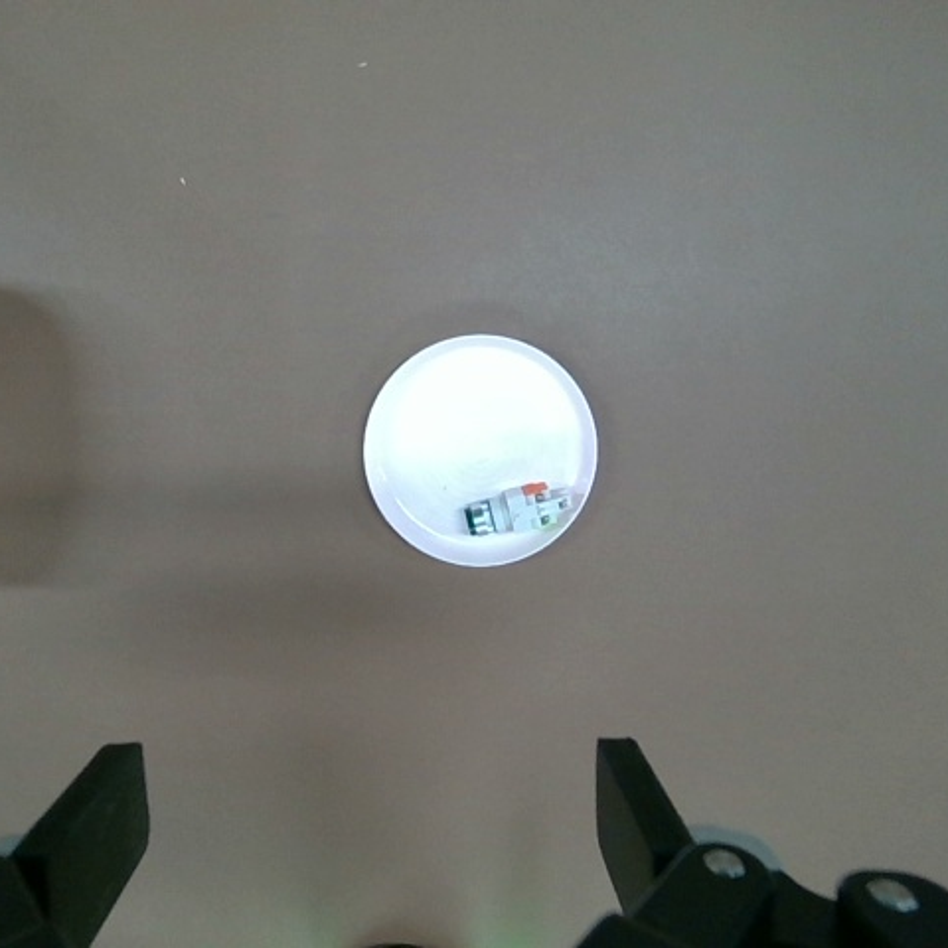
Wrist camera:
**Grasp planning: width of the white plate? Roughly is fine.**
Around 184 millimeters.

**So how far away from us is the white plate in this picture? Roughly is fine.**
Around 616 millimeters.

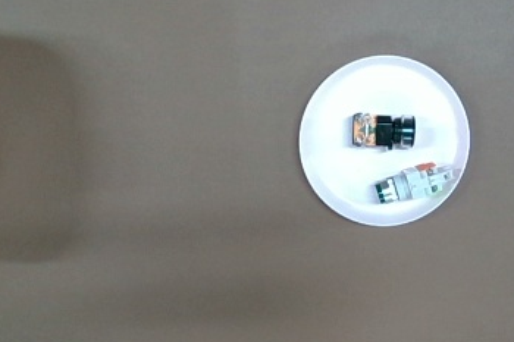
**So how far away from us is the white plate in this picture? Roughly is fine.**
Around 619 millimeters.

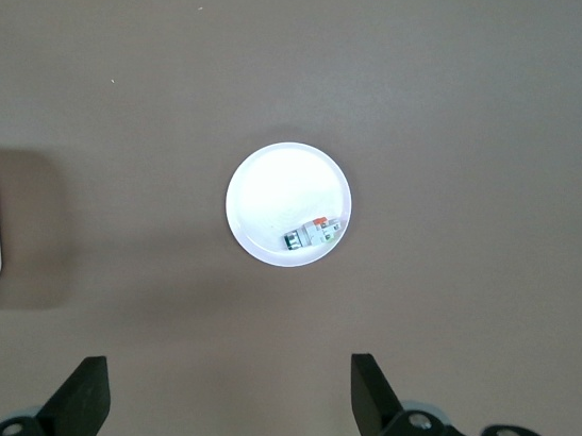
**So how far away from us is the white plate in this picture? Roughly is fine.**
Around 618 millimeters.

